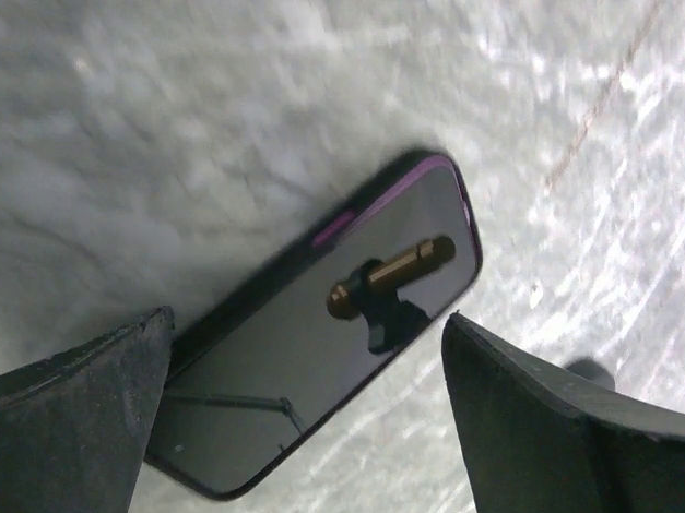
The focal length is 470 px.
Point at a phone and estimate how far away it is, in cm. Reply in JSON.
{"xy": [279, 357], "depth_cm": 17.2}
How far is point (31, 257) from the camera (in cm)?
12.4
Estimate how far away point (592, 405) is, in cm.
7.7
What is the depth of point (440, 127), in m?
0.178
